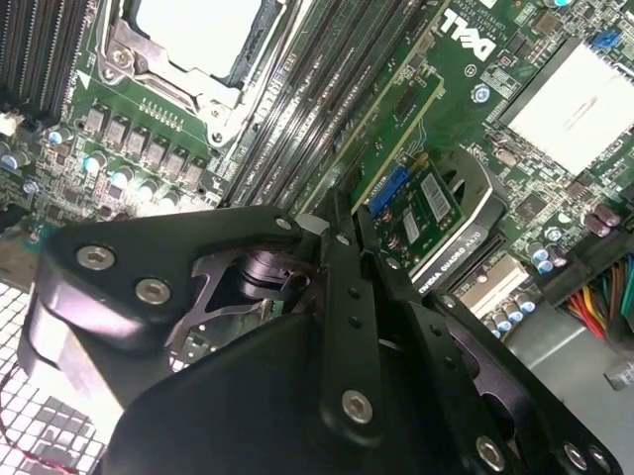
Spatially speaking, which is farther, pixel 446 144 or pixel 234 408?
pixel 446 144

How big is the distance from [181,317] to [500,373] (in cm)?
8.2

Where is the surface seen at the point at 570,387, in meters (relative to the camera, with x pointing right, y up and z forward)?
(0.129, -0.078, 0.197)

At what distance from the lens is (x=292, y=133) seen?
18.9cm

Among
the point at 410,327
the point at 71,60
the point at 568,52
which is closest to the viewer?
the point at 410,327

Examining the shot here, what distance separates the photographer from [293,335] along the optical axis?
3.33 inches

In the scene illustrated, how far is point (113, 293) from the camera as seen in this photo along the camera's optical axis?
2.72 inches

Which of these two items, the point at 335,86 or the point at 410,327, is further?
the point at 335,86

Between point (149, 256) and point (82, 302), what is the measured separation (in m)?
0.016

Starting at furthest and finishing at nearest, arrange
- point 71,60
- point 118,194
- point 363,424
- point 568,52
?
point 118,194 → point 71,60 → point 568,52 → point 363,424

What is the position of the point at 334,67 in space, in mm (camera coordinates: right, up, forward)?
(8, 74, 172)

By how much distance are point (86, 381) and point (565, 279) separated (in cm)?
22.0

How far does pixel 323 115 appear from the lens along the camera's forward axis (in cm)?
18.4

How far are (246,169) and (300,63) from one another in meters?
0.059

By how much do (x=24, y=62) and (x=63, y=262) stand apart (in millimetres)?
164

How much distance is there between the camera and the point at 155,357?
7.4 cm

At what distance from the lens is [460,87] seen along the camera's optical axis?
17.5cm

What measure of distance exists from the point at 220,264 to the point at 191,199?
12.3 cm

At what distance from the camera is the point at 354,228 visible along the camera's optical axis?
0.474 feet

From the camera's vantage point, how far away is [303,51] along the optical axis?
0.170 metres

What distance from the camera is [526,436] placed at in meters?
0.090

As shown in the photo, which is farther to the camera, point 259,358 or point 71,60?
point 71,60

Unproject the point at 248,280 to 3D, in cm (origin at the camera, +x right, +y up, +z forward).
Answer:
(-1.9, -1.3, 11.2)
